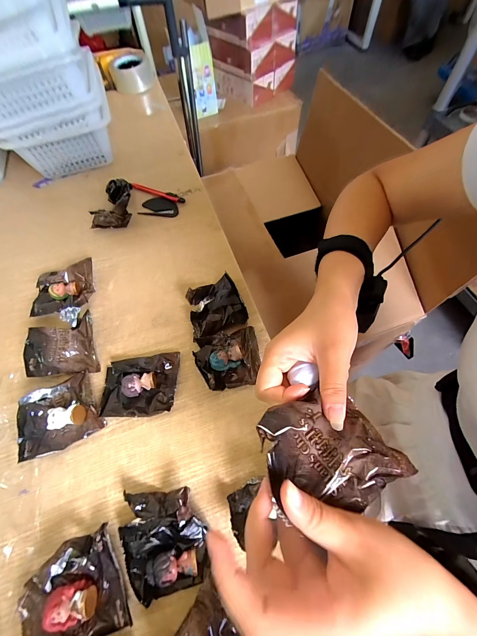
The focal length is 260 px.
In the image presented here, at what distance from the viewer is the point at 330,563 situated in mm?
141

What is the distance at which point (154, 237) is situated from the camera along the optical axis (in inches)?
18.28

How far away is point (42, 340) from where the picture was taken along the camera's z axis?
33.8 centimetres

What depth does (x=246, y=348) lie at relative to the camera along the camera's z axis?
34.2 cm

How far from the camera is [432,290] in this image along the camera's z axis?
53.7cm

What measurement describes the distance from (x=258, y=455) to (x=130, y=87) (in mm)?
921

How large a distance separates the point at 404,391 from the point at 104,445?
0.450 m

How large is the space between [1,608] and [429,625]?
0.351 meters

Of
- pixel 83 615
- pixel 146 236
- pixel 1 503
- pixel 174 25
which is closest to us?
pixel 83 615

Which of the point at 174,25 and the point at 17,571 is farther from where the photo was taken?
the point at 174,25

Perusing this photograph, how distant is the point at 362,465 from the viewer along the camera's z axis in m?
0.172

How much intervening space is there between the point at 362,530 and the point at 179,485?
0.201 meters

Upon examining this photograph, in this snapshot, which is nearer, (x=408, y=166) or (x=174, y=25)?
(x=408, y=166)

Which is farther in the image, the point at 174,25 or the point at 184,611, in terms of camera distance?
the point at 174,25

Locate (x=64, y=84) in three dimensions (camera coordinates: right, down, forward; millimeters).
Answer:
(-281, -375, 426)

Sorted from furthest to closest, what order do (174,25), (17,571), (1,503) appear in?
(174,25), (1,503), (17,571)

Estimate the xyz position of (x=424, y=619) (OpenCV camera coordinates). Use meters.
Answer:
(0.093, 0.151, 0.133)

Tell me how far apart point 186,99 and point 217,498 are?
1.037m

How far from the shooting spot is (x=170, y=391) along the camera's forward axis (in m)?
0.329

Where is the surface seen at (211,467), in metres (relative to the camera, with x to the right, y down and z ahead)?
(-0.030, 0.165, 0.292)

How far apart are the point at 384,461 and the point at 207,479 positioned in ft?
0.627

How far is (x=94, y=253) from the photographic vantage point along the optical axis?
44.6 centimetres

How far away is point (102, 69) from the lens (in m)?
0.715
